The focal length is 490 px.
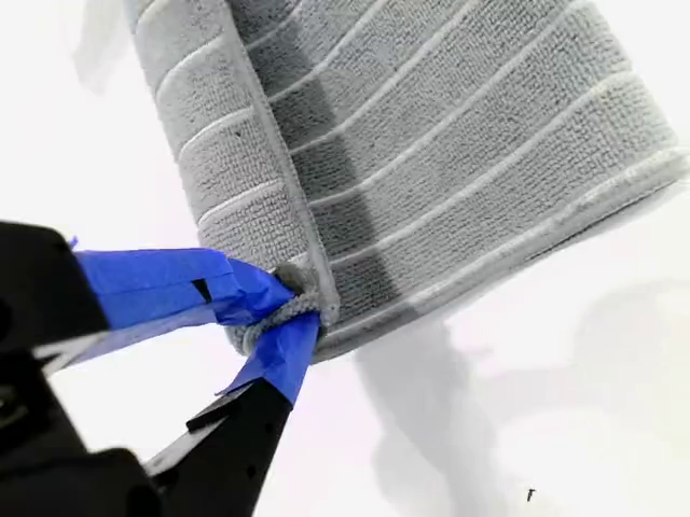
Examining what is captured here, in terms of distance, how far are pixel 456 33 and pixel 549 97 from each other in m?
0.040

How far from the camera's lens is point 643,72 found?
14.9cm

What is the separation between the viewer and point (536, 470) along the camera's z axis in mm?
192

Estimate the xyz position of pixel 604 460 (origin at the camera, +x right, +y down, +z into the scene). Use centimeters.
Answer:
(9.3, 7.4, 17.8)

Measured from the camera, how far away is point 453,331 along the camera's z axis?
0.660ft

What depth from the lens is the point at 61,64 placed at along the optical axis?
312mm

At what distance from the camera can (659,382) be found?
164 millimetres

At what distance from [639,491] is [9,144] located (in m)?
0.445

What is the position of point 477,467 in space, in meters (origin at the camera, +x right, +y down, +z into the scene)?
(0.054, 0.088, 0.205)

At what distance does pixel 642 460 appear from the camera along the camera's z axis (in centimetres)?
17.1

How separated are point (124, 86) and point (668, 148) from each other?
272mm

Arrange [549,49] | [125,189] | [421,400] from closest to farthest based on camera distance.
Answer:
[549,49] → [421,400] → [125,189]

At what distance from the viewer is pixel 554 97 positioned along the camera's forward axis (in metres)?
0.155

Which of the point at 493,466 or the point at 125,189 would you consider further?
the point at 125,189

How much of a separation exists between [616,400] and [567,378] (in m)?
0.017

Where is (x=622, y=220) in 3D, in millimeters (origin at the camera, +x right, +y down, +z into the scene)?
(88, -12, 157)

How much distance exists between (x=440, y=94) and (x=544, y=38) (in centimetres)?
3.7

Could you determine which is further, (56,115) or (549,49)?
(56,115)

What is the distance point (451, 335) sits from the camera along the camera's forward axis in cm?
20.2

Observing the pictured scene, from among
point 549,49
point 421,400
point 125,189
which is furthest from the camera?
point 125,189

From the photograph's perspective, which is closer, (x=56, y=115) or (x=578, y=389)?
(x=578, y=389)

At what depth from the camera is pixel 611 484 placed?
6.99 inches

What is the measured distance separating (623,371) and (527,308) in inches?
1.47
